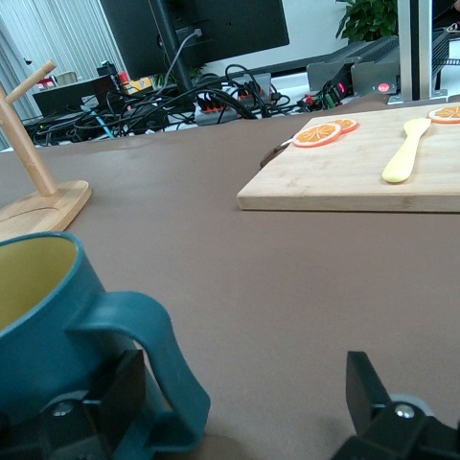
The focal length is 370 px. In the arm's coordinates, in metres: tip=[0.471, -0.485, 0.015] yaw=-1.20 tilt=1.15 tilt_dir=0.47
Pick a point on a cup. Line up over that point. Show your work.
Cup: pixel (40, 323)
Where the gripper would land: (257, 407)
Error right in the image: about -0.043 m
Error up in the image: about -0.030 m (measured in the arm's xy plane; from this camera angle, the point appears above the landing spot)
Image right, in the arm's axes = (cos(yaw), sin(yaw)) = (cos(-1.20), sin(-1.20)) = (0.362, -0.932)
Image up, in the arm's axes = (-sin(yaw), cos(yaw)) = (0.932, 0.362)
Move = error right * image right + error up * image up = -0.043 * (0.362, -0.932) + (-0.030) * (0.932, 0.362) = (-0.044, 0.029) m
New position = tip + move = (0.471, -0.485) + (-0.044, 0.029) = (0.427, -0.456) m
Distance to move = sqrt((-0.044)^2 + 0.029^2) = 0.053 m
Lined up before the move (within 0.02 m)? 0.053 >= 0.02, so no
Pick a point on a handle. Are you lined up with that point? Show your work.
Handle: pixel (134, 315)
Where the gripper would land: (257, 407)
Error right in the image: about -0.021 m
Error up in the image: about -0.020 m (measured in the arm's xy plane; from this camera angle, the point appears above the landing spot)
Image right, in the arm's axes = (cos(yaw), sin(yaw)) = (cos(-1.20), sin(-1.20)) = (0.362, -0.932)
Image up, in the arm's axes = (-sin(yaw), cos(yaw)) = (0.932, 0.362)
Move = error right * image right + error up * image up = -0.021 * (0.362, -0.932) + (-0.020) * (0.932, 0.362) = (-0.026, 0.012) m
New position = tip + move = (0.471, -0.485) + (-0.026, 0.012) = (0.445, -0.473) m
Distance to move = sqrt((-0.026)^2 + 0.012^2) = 0.029 m
Lined up (within 0.02 m)? 0.029 >= 0.02, so no
